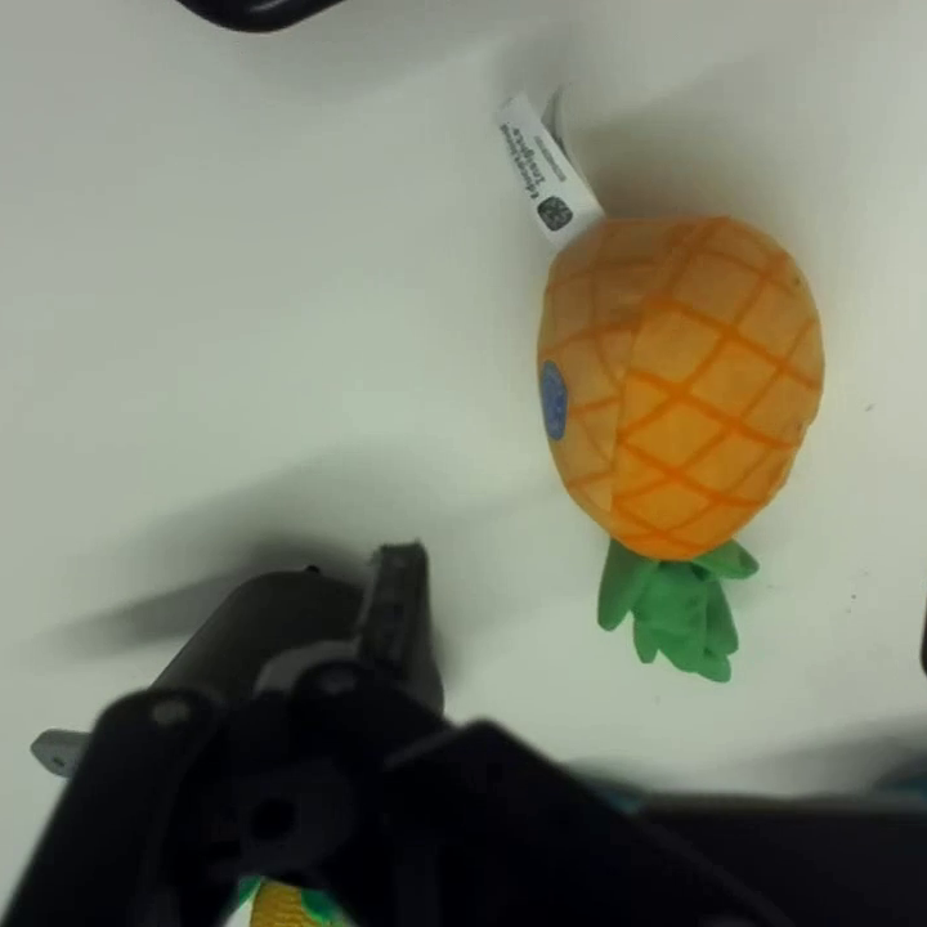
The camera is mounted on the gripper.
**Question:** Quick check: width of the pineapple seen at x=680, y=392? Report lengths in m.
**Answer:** Approx. 0.076 m.

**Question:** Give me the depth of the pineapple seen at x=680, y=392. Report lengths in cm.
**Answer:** Approx. 23.6 cm.

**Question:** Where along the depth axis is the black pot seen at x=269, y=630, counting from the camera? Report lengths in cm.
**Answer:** Approx. 35.3 cm.

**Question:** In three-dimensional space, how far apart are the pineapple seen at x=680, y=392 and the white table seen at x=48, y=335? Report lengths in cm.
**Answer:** Approx. 27.5 cm.

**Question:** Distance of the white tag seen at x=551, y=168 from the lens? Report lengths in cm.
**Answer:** Approx. 26.9 cm.

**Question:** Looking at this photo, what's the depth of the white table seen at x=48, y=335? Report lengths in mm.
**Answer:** Approx. 385 mm.

